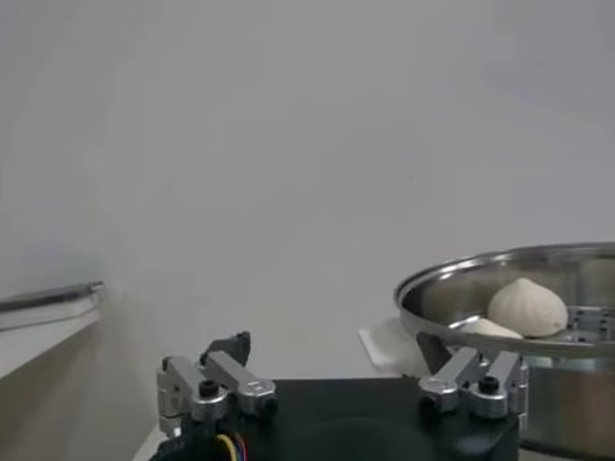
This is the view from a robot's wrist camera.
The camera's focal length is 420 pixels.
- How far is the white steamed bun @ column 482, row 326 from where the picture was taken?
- 36.8cm
